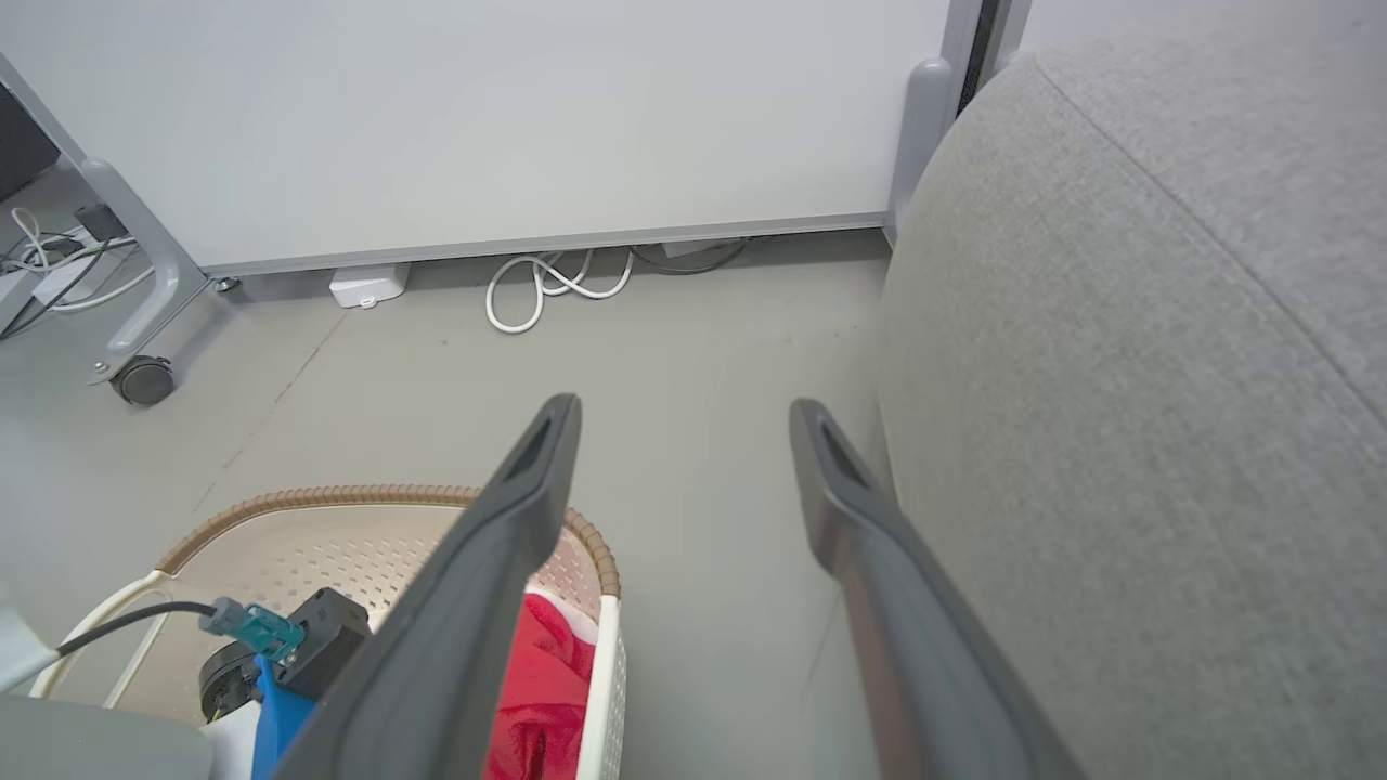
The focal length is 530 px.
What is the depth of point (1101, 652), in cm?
13.4
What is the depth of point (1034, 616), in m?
0.16
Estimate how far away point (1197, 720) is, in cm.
10.5
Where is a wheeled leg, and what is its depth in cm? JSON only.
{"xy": [142, 380], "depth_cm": 62.9}
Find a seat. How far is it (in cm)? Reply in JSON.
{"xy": [1138, 380], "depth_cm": 14.0}
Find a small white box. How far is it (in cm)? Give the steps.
Position in the image: (368, 284)
Edge pixels: (331, 290), (405, 283)
Size in pixels = √((405 - 331)² + (290 - 283)²) = 74 px
Real size ≈ 10.0 cm
Distance from the camera = focal length × real size / size in pixels = 530 × 10.0 / 74 = 71.6 cm
